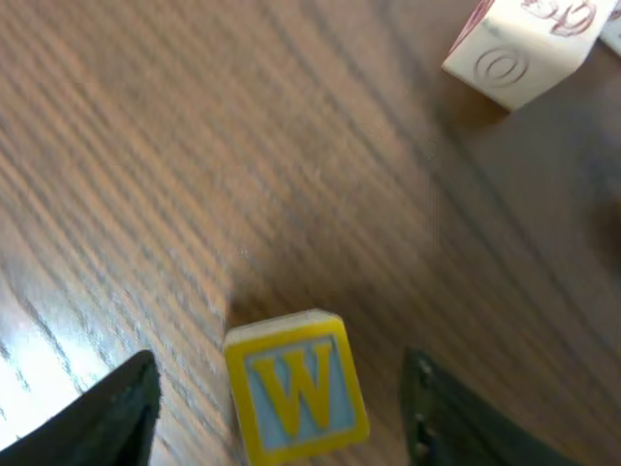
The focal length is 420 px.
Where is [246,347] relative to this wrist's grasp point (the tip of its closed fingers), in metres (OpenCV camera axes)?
(-0.006, -0.007, 0.006)

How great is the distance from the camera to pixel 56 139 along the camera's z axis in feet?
0.412

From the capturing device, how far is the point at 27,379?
116mm

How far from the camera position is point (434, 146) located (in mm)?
145

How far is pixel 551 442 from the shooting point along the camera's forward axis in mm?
139

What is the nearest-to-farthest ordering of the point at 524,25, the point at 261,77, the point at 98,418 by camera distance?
the point at 98,418 < the point at 524,25 < the point at 261,77

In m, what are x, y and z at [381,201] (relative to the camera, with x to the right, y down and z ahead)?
(0.023, -0.010, 0.139)

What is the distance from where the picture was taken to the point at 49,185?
0.406ft

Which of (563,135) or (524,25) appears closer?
(524,25)

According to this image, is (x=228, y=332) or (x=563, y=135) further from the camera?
(x=563, y=135)

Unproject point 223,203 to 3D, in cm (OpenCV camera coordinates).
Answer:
(-2.8, -0.9, 13.1)

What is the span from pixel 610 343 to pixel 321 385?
0.343ft

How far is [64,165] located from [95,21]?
50 mm

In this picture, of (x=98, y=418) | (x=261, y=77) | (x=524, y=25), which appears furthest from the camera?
(x=261, y=77)

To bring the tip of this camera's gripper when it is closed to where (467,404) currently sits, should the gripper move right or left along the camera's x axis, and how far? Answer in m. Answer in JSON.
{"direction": "right", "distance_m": 0.036}

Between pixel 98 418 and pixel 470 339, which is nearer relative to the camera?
pixel 98 418

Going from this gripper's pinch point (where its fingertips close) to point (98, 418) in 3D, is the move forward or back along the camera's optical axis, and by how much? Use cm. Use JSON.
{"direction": "back", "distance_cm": 2.7}

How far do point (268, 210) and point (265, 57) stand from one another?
0.052 metres

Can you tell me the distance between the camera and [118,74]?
131 millimetres

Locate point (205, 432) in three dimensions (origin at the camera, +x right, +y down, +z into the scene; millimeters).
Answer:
(-32, 60, 123)

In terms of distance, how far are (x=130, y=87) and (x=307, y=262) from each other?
0.081m

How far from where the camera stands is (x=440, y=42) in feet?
0.491

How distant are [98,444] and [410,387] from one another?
67 millimetres

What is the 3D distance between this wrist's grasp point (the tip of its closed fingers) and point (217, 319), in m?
0.039

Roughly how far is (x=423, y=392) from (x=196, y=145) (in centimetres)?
9.6

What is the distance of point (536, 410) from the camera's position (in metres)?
0.140

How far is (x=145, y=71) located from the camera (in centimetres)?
13.3
